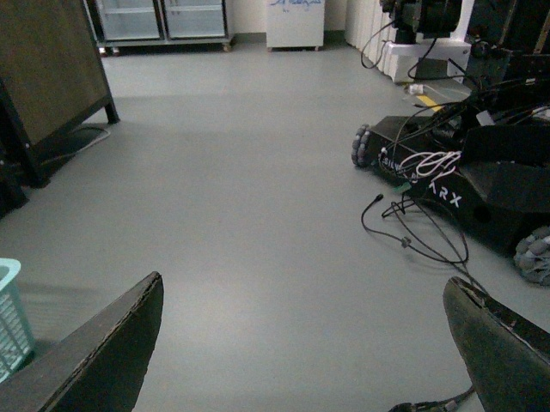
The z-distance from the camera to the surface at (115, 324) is 75 mm.
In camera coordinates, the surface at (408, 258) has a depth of 829 mm.
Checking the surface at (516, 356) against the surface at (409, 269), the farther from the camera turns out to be the surface at (409, 269).
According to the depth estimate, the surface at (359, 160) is 1184 mm from the camera.
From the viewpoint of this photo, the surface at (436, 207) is 986 mm away.
